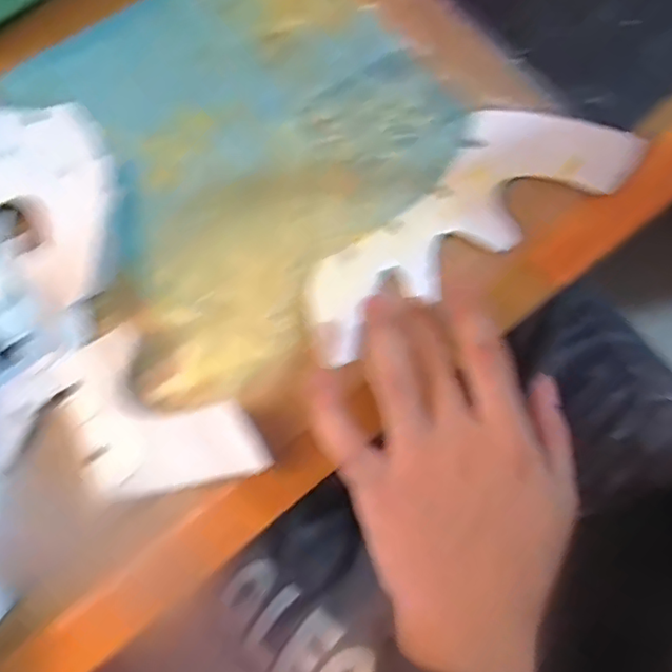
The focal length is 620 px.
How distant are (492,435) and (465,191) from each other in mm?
150

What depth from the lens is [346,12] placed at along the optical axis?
0.39m

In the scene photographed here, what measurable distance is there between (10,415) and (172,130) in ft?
0.60

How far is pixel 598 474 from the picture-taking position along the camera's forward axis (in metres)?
0.50

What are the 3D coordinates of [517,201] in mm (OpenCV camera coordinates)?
(104, -77, 354)

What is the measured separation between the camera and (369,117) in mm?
374

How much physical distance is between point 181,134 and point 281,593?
1.224ft

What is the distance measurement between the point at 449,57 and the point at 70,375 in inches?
11.50

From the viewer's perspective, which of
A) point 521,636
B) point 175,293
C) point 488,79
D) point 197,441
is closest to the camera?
point 521,636

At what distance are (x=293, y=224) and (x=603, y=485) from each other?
13.01 inches

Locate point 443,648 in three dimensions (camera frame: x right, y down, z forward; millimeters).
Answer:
(46, 134, 265)

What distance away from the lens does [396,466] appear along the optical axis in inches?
11.05

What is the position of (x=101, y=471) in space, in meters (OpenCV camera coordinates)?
(-0.119, 0.069, 0.314)

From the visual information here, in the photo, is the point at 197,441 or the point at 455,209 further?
the point at 455,209

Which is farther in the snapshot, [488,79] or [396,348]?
[488,79]

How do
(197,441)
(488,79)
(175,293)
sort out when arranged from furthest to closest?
(488,79), (175,293), (197,441)

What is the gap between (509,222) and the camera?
13.74 inches

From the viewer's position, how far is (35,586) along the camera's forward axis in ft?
1.03

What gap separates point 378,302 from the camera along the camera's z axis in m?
0.31

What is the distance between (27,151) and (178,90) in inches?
3.69

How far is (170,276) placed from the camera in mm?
342

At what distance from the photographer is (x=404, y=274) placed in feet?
1.12

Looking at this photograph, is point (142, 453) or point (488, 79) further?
point (488, 79)
